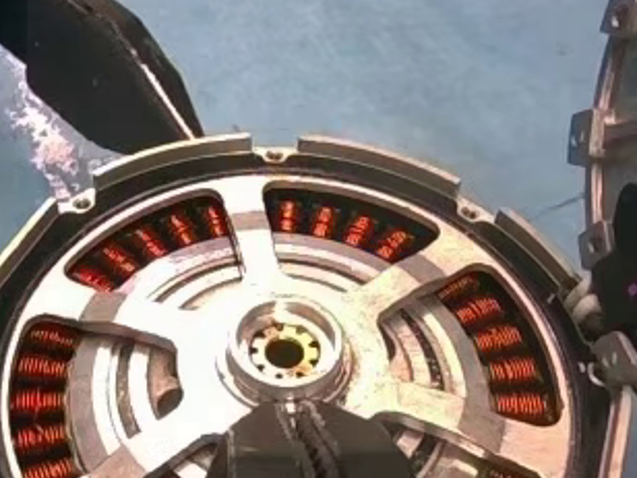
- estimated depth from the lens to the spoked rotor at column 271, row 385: 107 mm
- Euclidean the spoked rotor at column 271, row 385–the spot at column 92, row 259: 37 mm
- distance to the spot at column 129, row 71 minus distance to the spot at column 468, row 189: -43 mm
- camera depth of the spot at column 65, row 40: 160 mm
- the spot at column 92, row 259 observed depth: 123 mm
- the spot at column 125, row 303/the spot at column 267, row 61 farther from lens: the spot at column 267, row 61
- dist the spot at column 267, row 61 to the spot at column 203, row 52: 18 mm
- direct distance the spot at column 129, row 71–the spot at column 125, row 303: 55 mm
